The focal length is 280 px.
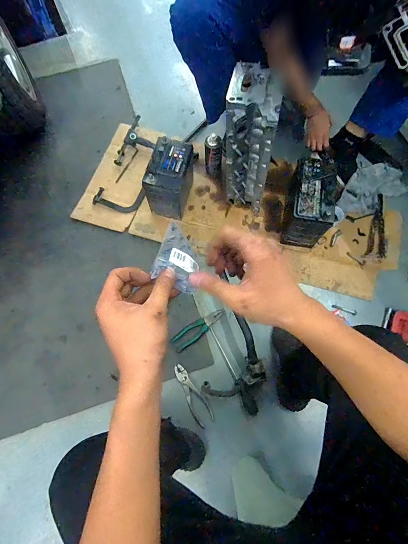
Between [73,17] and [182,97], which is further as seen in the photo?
[73,17]

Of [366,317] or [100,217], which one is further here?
[100,217]

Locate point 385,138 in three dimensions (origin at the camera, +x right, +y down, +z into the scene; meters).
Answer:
(0.660, -0.486, 1.011)

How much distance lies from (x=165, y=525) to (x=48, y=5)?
2322 mm

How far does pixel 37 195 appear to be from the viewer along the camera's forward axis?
1.081 metres

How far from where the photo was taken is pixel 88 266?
39.80 inches

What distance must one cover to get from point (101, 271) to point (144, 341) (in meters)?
0.750

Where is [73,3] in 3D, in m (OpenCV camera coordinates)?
(-0.742, -1.518, 1.569)

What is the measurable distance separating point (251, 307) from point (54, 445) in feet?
2.904

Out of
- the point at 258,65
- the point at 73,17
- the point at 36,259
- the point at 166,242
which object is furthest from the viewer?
the point at 73,17

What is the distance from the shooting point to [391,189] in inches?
42.41

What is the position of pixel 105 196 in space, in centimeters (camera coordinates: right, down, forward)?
(-38.6, -29.5, 108.5)

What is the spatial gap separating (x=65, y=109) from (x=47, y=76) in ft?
0.700

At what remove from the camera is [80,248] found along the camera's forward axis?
1.048 meters

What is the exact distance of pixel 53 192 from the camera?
109.3 cm

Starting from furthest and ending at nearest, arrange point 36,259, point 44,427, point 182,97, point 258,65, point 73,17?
point 73,17, point 182,97, point 36,259, point 44,427, point 258,65

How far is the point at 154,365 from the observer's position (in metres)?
0.302

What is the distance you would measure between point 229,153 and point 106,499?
823mm

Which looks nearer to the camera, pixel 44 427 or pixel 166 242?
pixel 166 242

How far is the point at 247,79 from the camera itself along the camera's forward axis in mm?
699

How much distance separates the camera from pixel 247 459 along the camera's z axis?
820 mm

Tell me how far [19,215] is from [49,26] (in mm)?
1202

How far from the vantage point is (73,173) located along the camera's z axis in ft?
3.700
